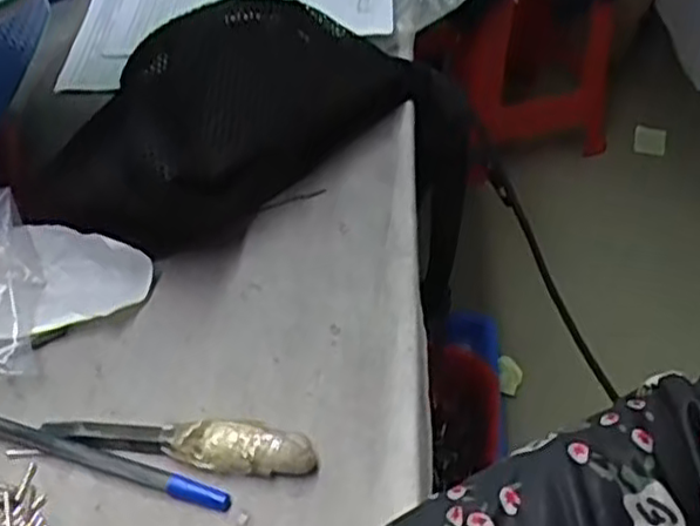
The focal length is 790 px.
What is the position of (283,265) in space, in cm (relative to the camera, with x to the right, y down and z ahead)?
(-3.4, 0.2, 40.5)

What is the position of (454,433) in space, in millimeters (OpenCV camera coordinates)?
(144, 235, 1084)

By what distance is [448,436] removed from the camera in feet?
3.565

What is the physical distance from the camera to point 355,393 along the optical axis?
1.127 ft

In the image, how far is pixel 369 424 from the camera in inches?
13.05

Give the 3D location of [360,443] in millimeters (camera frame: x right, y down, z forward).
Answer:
(4, 74, 325)

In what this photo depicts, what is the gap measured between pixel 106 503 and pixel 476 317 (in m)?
0.857

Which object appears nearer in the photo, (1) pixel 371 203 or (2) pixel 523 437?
(1) pixel 371 203

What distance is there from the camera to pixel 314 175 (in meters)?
0.452

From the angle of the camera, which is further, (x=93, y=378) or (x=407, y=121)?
(x=407, y=121)

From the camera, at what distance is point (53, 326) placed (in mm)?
364

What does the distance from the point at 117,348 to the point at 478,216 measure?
0.562 m

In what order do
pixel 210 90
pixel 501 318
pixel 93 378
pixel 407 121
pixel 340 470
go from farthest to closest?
pixel 501 318, pixel 407 121, pixel 210 90, pixel 93 378, pixel 340 470

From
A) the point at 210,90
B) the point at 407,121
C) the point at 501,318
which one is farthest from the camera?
the point at 501,318

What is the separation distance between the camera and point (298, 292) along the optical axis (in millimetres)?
390

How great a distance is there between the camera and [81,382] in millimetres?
354

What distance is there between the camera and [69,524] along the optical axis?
0.994 ft

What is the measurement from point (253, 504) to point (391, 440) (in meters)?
0.061

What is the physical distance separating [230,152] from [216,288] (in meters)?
0.070

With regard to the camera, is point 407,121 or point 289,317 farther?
point 407,121

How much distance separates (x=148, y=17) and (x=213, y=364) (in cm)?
35.0

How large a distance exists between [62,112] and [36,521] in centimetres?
29.1

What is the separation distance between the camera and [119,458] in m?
0.318
